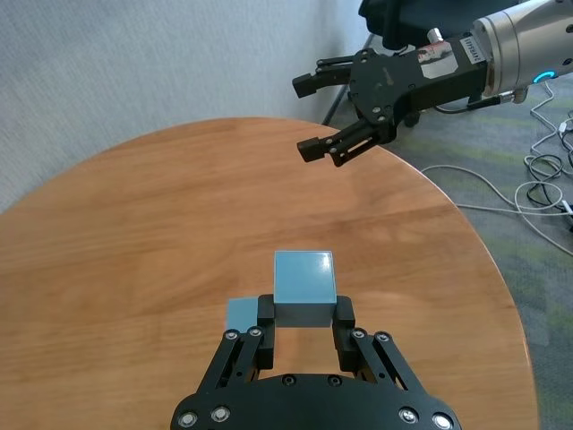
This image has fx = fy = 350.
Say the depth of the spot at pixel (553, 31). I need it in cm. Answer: Around 23.5 cm.
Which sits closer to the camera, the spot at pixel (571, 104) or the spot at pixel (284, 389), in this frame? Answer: The spot at pixel (284, 389), I think.
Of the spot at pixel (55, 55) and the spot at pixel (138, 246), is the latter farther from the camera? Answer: no
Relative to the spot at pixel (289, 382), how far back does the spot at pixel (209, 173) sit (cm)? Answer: It's 34.0 cm farther away.
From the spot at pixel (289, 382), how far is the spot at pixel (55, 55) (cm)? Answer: Around 54.4 cm, point to point.
